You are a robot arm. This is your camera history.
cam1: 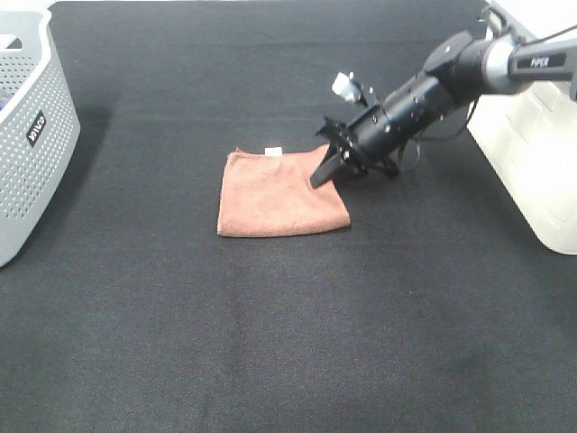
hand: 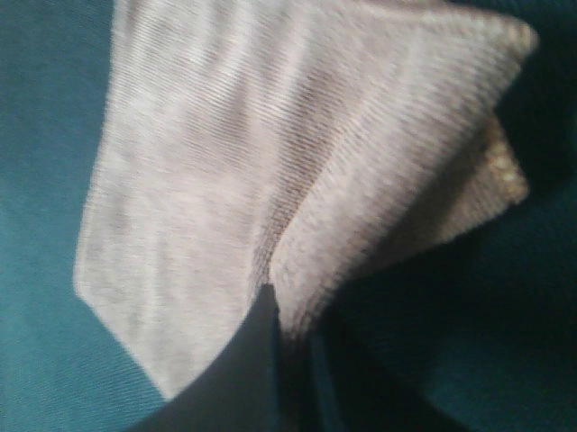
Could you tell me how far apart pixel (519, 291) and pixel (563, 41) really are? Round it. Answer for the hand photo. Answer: approx. 6 cm
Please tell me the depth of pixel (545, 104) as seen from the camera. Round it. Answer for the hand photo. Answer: approx. 10 cm
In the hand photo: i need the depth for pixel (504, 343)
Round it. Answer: approx. 11 cm
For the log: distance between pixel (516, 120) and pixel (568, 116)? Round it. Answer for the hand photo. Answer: approx. 1 cm
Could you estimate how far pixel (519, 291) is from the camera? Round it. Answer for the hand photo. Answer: approx. 11 cm
